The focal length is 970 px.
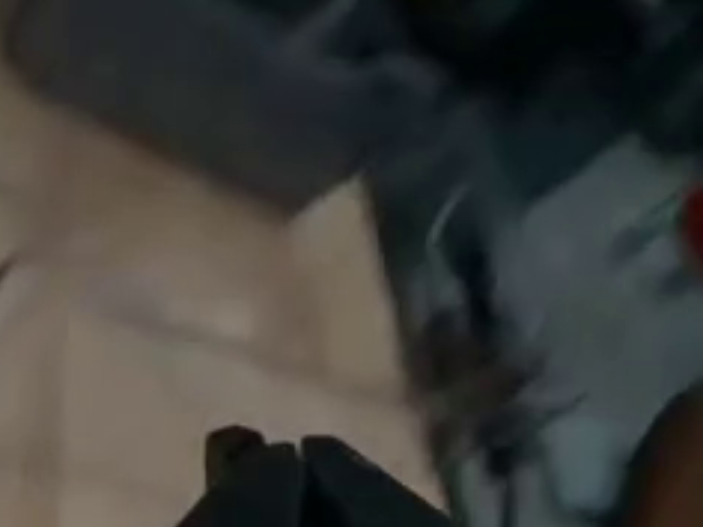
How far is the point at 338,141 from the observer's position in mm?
468

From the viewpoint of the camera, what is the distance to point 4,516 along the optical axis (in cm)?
27.9

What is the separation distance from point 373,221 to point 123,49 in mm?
248

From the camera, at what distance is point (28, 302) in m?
0.34

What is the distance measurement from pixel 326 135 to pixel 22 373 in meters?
0.20

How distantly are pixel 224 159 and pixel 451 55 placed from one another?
0.50 meters

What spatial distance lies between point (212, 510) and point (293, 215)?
435 mm

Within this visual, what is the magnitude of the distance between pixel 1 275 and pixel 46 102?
10.7 centimetres

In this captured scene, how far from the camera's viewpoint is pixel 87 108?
418 mm

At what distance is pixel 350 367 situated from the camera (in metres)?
0.48

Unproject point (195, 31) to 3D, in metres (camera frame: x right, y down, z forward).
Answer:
(-0.065, -0.095, 0.394)

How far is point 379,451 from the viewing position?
0.46 m

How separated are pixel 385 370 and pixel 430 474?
5.9cm

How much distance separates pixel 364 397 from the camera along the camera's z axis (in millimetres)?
471

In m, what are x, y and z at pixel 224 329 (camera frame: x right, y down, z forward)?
(-0.057, 0.029, 0.422)

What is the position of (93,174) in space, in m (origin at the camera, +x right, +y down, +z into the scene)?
(-0.115, -0.040, 0.419)

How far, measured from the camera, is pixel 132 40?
393 mm

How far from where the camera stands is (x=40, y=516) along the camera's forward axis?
289 millimetres
